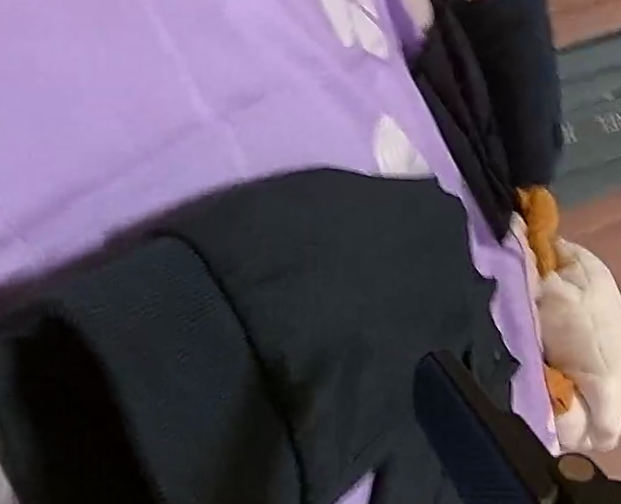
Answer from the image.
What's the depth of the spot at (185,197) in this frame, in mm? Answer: The estimated depth of the spot at (185,197) from the camera is 199 mm.
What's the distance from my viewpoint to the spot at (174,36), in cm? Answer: The camera is separated from the spot at (174,36) by 21.7 cm.
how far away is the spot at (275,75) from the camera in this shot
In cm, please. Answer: In camera coordinates, the spot at (275,75) has a depth of 30.0 cm.
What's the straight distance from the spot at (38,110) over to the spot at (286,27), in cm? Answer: The vector from the spot at (38,110) to the spot at (286,27) has a length of 23.3 cm.
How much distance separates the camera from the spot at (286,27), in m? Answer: In this image, the depth of the spot at (286,27) is roughly 0.334 m.
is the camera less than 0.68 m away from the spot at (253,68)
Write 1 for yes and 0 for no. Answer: 1
